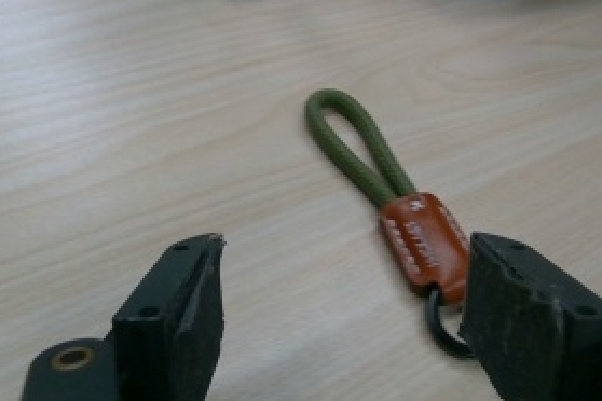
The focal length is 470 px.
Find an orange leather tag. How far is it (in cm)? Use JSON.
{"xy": [428, 240], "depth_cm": 15.7}
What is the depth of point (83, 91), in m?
0.188
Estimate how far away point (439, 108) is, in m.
0.217
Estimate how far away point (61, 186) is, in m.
0.160
